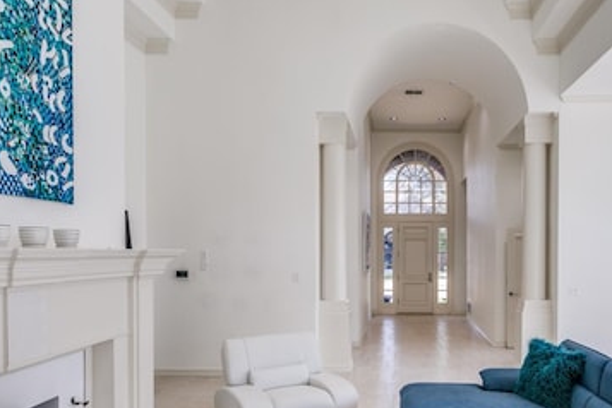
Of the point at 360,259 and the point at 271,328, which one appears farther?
the point at 360,259

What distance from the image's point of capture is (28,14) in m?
3.08

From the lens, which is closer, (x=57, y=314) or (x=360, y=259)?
(x=57, y=314)

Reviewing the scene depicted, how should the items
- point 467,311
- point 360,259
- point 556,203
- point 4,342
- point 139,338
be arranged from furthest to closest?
point 467,311 → point 360,259 → point 556,203 → point 139,338 → point 4,342

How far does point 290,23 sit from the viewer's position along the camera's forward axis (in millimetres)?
5984

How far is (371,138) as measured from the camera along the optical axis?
11.4m

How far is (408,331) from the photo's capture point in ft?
28.0

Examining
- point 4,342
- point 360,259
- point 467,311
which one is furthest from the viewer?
point 467,311

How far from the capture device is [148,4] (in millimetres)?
5645

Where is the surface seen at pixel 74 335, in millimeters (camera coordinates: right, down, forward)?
(-1346, 805, 3099)

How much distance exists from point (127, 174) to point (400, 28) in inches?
142

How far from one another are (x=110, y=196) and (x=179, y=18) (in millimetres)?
3214

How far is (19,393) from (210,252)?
307 centimetres

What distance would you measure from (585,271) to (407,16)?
3677mm

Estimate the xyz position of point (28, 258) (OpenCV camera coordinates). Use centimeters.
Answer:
(-133, 29, 263)

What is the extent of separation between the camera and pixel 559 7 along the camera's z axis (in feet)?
15.3

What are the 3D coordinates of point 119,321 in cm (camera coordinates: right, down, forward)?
(-126, 84, 355)

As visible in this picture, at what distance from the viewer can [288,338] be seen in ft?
14.2

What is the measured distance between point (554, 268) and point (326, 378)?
10.3 feet

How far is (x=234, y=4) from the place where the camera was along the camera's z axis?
612 cm

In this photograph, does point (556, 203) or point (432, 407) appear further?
point (556, 203)

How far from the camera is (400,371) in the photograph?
571 cm

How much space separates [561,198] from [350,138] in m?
2.87
